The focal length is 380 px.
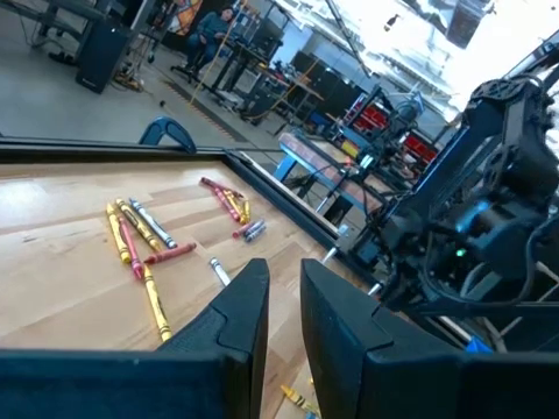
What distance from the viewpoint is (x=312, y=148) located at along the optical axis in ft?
6.05

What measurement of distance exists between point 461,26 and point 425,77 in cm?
59.9

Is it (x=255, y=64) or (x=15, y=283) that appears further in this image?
(x=255, y=64)

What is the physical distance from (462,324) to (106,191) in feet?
2.54

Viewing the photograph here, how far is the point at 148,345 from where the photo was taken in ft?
0.99

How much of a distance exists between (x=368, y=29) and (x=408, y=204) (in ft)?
14.23

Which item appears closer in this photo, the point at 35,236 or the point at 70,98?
the point at 35,236

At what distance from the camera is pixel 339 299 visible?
0.256ft

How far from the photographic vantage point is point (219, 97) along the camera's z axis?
4.59 meters

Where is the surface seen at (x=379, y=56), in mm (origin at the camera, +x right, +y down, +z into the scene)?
(1151, -1788, 4489)

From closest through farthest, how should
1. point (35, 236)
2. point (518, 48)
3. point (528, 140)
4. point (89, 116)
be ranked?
point (35, 236), point (528, 140), point (89, 116), point (518, 48)

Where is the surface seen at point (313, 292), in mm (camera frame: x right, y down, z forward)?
(8, 19, 87)

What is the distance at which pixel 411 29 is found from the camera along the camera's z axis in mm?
4354

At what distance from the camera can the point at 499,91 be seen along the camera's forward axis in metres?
0.64

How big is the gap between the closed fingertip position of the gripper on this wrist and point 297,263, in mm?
522

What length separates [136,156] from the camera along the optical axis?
1.861ft

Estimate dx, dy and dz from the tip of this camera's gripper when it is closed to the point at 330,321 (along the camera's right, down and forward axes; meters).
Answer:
(0.008, 0.003, -0.033)

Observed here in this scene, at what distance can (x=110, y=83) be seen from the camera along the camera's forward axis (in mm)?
3430

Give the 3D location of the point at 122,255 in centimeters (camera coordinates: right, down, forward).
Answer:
(-15.6, 4.6, 36.5)

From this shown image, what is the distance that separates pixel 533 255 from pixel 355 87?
440.7 centimetres

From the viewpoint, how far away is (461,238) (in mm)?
481

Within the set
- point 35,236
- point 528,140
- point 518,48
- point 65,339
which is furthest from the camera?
point 518,48

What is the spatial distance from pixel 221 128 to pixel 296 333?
12.237 ft

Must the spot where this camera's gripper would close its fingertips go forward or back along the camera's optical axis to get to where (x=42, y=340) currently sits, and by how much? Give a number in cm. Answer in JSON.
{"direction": "forward", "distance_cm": 13.7}

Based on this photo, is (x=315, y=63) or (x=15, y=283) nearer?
(x=15, y=283)

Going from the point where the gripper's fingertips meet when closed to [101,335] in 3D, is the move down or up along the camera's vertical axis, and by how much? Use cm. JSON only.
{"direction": "down", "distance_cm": 7.8}

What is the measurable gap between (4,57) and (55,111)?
72.8cm
